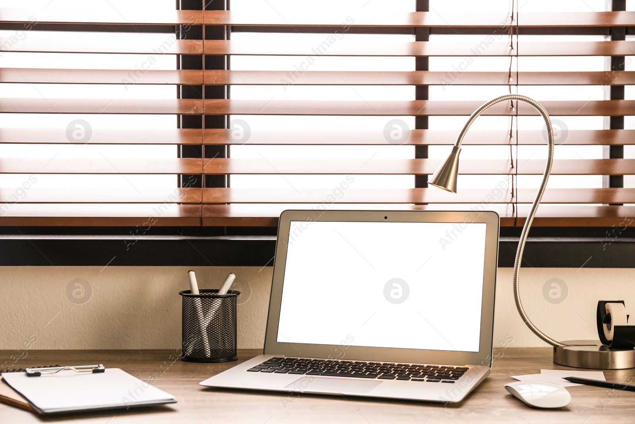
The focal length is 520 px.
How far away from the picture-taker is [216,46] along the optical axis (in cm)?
127

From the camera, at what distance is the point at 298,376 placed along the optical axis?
0.91 m

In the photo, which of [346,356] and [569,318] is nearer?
[346,356]

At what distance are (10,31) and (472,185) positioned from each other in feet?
3.96

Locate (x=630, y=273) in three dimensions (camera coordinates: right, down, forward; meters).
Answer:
(0.76, 0.15, 1.28)

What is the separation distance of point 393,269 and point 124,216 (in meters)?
0.66

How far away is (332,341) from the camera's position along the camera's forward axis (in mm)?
1061

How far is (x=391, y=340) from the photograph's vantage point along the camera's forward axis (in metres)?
1.04

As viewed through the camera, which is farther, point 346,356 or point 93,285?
point 93,285

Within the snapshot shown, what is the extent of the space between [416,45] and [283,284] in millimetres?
660

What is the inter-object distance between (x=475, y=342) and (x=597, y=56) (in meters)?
0.83

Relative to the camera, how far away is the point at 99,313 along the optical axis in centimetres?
125

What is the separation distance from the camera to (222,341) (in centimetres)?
110

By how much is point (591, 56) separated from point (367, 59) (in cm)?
56

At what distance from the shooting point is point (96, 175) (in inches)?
52.1

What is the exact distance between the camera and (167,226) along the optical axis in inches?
51.1

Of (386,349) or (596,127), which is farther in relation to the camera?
(596,127)

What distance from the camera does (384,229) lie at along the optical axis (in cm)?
111

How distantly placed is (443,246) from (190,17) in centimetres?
81

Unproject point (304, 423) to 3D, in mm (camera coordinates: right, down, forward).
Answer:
(-17, 292, 726)

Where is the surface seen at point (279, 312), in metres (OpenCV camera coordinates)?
(-0.08, 0.21, 1.10)
